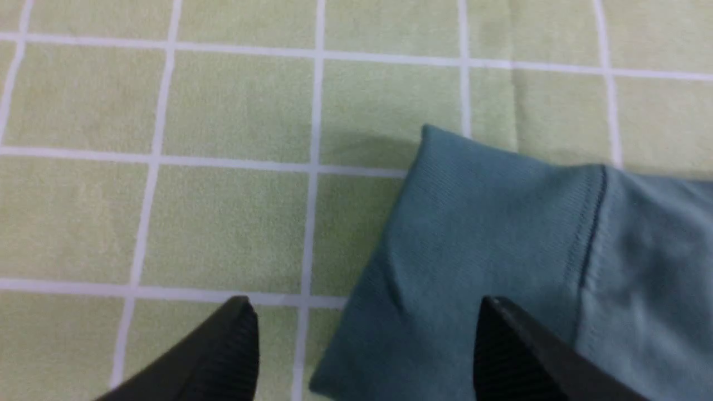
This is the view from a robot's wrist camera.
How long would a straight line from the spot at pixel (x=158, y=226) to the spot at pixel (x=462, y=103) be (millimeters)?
103 mm
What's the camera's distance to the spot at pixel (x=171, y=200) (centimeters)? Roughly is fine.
15 cm
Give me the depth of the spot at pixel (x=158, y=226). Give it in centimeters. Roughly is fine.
15 cm
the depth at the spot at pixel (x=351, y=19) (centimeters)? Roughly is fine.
17 cm
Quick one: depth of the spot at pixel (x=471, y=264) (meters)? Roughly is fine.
0.15 m
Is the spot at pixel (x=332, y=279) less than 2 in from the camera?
no
